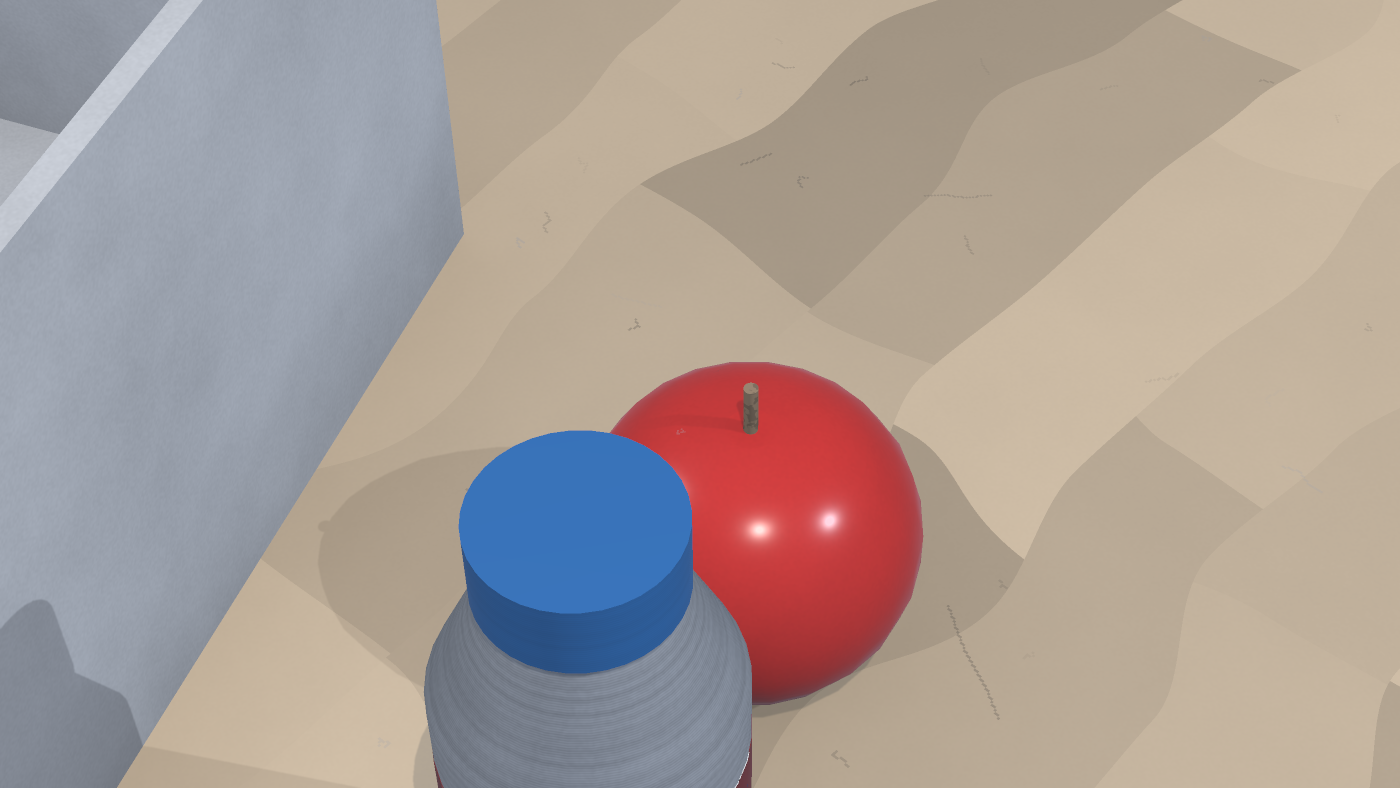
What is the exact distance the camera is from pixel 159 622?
0.416 meters

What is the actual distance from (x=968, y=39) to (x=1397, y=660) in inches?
7.31

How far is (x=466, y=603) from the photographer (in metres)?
0.320

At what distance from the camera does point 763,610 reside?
0.390 m

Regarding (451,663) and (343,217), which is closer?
(451,663)

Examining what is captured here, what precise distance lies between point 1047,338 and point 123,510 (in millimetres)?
193

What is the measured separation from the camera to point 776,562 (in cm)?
38.8

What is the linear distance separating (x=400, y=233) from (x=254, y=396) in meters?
0.059

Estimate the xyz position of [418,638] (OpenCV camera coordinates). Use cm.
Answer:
(-5.2, 4.5, 43.7)

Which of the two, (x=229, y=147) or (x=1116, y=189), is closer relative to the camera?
(x=229, y=147)

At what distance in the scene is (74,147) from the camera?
1.147ft

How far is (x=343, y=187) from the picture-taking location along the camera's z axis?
44.1 centimetres

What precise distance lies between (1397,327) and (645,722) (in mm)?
236

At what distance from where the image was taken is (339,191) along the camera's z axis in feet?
1.444

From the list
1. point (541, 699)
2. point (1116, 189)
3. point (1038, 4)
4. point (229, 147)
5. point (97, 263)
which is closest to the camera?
point (541, 699)

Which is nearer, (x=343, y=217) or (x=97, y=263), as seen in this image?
(x=97, y=263)

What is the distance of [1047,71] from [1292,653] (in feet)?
0.536

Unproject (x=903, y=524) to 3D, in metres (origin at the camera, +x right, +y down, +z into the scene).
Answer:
(0.034, 0.022, 0.402)

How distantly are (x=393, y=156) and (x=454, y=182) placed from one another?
3.5 centimetres

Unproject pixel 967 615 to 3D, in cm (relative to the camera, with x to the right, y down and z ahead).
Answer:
(4.9, 4.1, 44.0)

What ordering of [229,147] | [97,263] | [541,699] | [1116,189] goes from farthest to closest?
[1116,189] → [229,147] → [97,263] → [541,699]

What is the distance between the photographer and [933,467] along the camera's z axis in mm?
463

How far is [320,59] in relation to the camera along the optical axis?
41.8 cm
